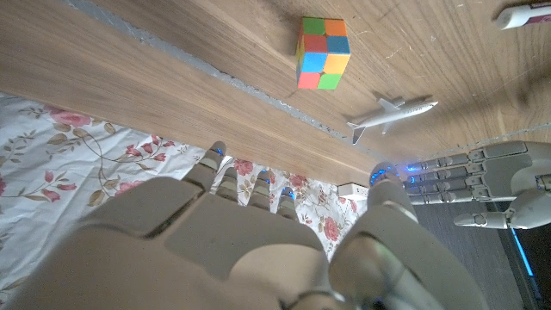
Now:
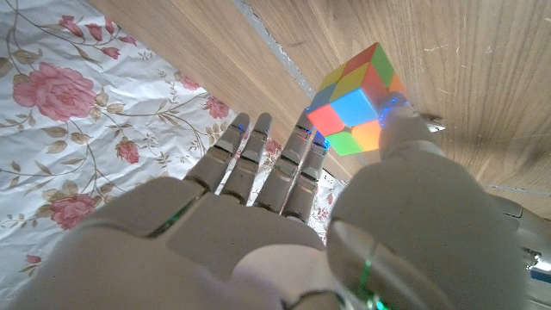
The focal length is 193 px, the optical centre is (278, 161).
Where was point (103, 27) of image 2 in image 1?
[152, 143]
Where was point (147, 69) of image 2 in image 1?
[186, 158]
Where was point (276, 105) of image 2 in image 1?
[289, 143]
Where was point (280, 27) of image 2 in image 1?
[275, 89]
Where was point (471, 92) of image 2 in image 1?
[441, 68]
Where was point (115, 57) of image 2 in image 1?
[163, 159]
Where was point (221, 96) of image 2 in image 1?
[244, 156]
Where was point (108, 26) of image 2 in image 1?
[154, 140]
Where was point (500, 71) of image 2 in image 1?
[452, 46]
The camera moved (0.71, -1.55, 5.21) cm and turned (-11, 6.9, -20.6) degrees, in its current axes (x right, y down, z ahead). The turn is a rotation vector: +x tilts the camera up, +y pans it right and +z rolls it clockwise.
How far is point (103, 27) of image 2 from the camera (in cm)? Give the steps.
Same point in image 1: (152, 143)
Lens distortion: small, but non-square pixels can throw off triangulation
Depth by eye ≈ 33.3 cm
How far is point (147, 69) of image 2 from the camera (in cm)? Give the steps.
Same point in image 1: (186, 158)
Lens distortion: small, but non-square pixels can throw off triangulation
Depth by eye ≈ 38.2 cm
